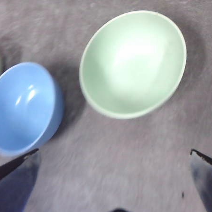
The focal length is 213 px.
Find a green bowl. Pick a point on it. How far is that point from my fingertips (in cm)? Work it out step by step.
Where the fingertips would meet: at (115, 154), depth ≈ 13.4 cm
Green bowl: at (132, 64), depth ≈ 31.7 cm
Forward = object depth - fingertip depth = 31.7 - 13.4 = 18.3 cm
Right of the fingertips ≈ 2.4 cm
Down from the fingertips ≈ -9.8 cm
Distance = sqrt(forward^2 + right^2 + down^2) = sqrt(18.3^2 + 2.4^2 + (-9.8)^2) = 20.9 cm
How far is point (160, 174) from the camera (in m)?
0.272
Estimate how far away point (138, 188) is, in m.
0.279
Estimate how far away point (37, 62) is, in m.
0.397
